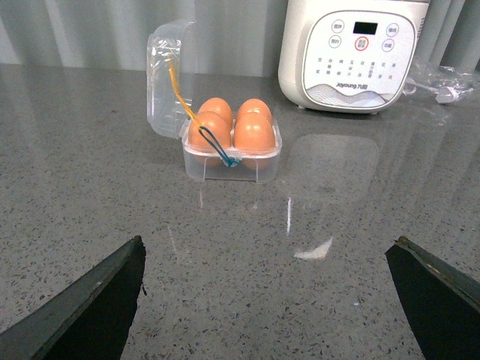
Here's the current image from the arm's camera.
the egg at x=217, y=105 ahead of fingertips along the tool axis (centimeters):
24.2
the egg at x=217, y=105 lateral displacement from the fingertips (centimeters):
left by 3.2
